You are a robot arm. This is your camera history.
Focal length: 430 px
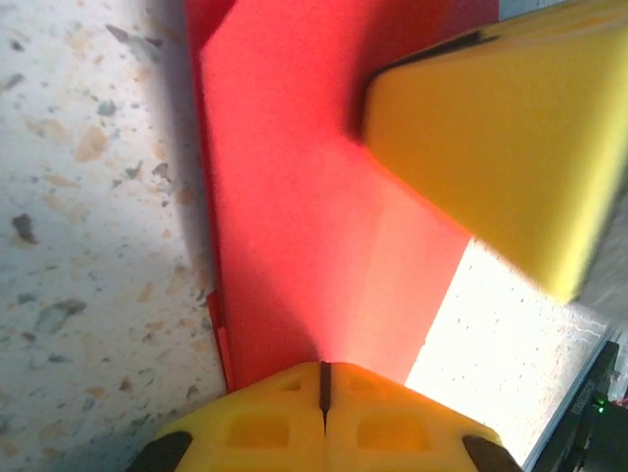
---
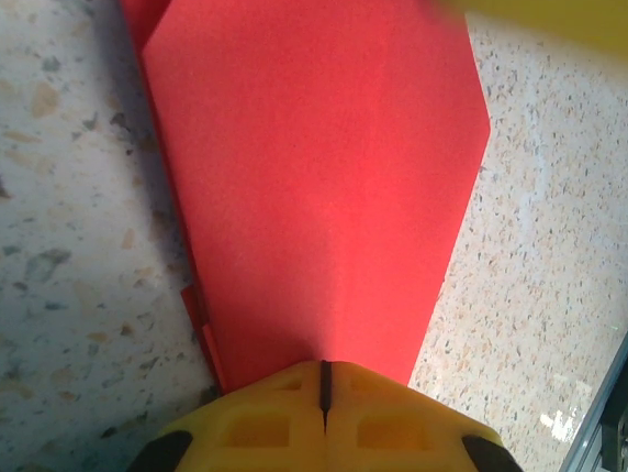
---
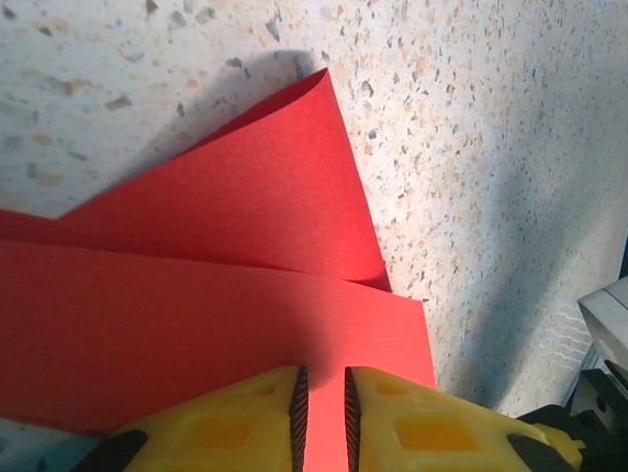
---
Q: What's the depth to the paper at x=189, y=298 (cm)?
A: ~7.0 cm.
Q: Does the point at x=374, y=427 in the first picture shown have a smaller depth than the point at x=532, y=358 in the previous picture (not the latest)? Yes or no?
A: Yes.
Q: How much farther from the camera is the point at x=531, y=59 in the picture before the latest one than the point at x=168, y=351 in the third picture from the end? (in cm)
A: 8.1 cm.
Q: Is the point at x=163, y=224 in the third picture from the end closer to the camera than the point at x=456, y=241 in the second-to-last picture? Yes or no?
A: Yes.
